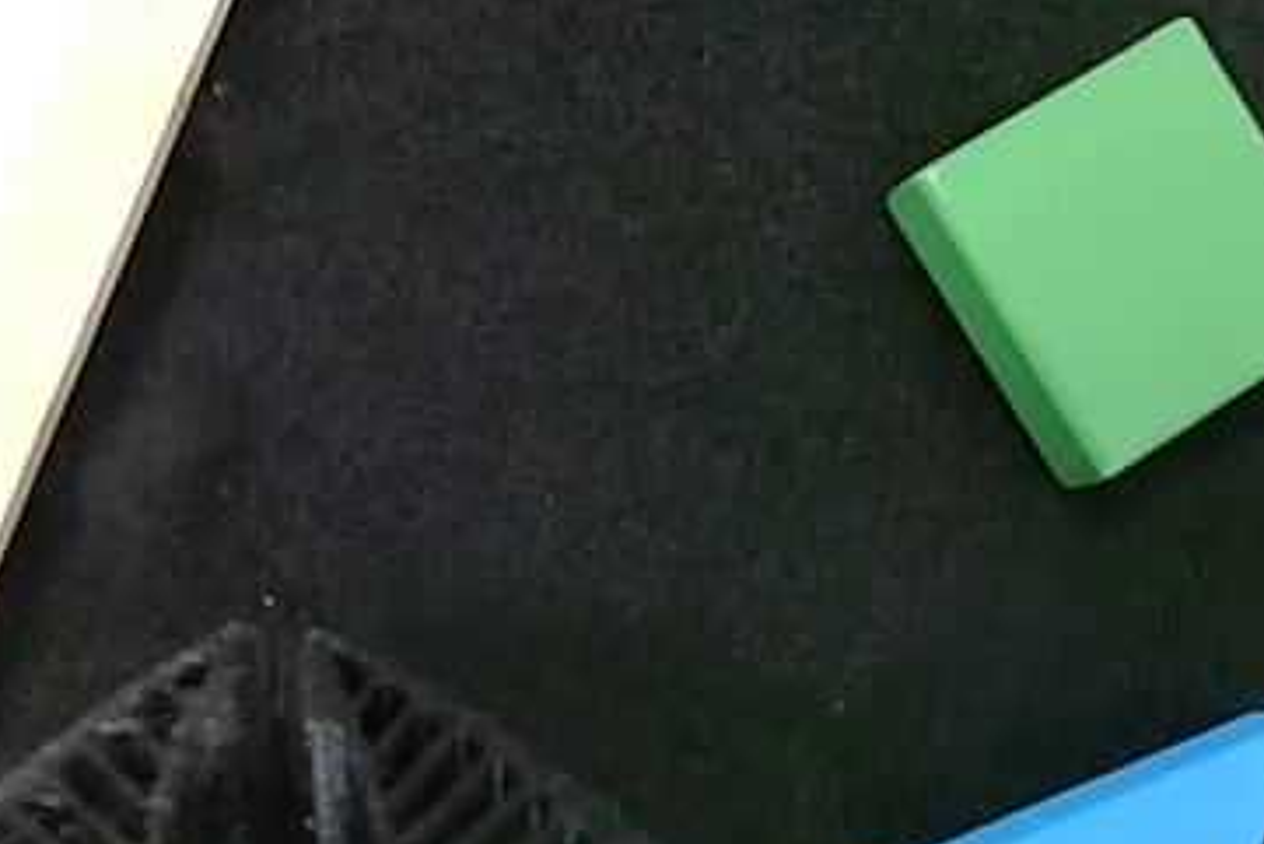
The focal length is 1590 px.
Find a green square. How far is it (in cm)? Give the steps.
Location: (1118, 246)
Edge pixels: (1034, 104), (1221, 404)
Apparent size = sqrt((1221 - 1034)^2 + (404 - 104)^2) = 354 px
Actual size: about 3.5 cm
Distance from the camera = focal length * actual size / apparent size = 1590 * 3.5 / 354 = 15.7 cm
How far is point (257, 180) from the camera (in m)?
0.155
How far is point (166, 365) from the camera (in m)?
0.151
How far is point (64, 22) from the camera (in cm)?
15.2
